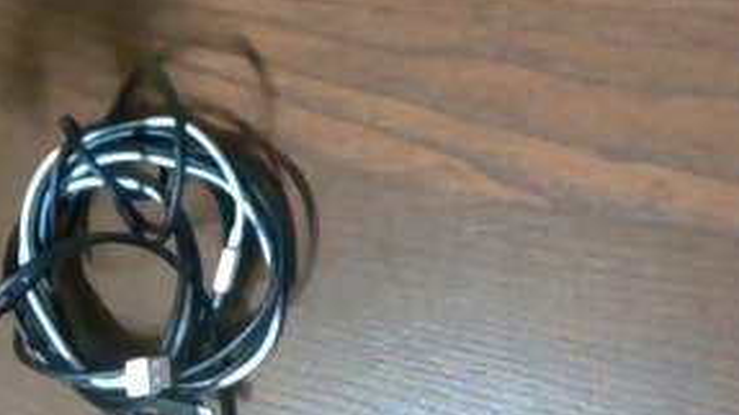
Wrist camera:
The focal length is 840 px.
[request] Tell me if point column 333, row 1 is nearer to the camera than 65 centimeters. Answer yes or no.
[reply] Yes.
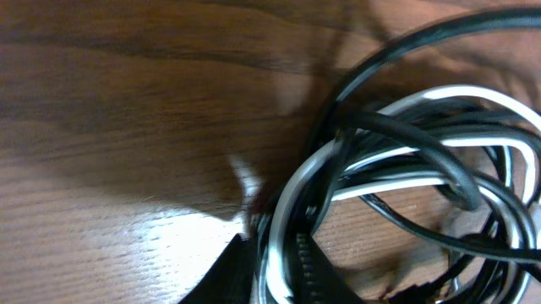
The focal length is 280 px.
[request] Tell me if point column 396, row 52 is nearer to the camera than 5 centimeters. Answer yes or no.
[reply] No.
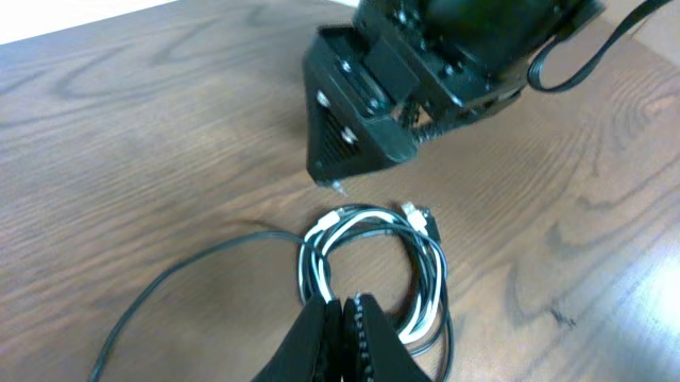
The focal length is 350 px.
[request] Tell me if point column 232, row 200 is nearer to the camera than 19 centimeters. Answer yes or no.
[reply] No.
